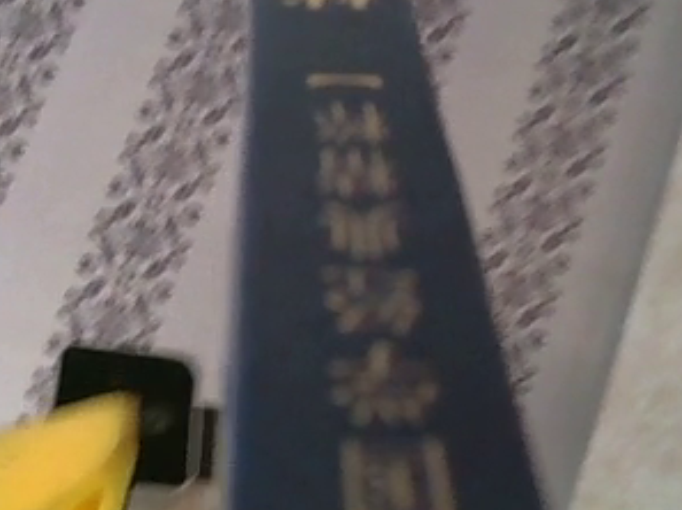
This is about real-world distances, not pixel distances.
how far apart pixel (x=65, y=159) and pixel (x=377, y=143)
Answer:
roughly 615 mm
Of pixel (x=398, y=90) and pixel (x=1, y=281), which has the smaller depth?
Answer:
pixel (x=398, y=90)
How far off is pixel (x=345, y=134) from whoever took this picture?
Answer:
roughly 69 mm
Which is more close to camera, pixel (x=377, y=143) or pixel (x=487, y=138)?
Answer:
pixel (x=377, y=143)
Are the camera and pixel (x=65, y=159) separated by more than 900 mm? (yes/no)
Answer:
no
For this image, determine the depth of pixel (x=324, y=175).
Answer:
roughly 65 mm
